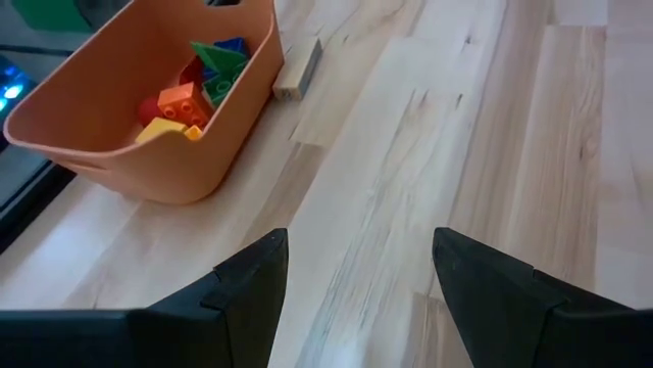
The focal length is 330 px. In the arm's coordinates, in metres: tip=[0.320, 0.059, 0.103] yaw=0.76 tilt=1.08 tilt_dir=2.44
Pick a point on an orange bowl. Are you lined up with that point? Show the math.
Orange bowl: at (102, 97)
Going straight down, the gripper lands at: (382, 332)
Offset right in the picture ≈ -0.215 m
Offset up in the picture ≈ 0.186 m
Picture right, in the arm's axes = (cos(yaw), sin(yaw)) = (cos(0.76), sin(0.76)) = (0.725, 0.689)
Picture up, in the arm's axes = (-sin(yaw), cos(yaw)) = (-0.689, 0.725)
Move = offset right * picture right + offset up * picture up = -0.215 * (0.725, 0.689) + 0.186 * (-0.689, 0.725) = (-0.284, -0.013) m
New position = tip + move = (0.320, 0.059) + (-0.284, -0.013) = (0.036, 0.046) m
Length of the move = sqrt((-0.284)^2 + (-0.013)^2) = 0.284 m
Lined up (within 0.02 m)? 0.284 >= 0.02, so no
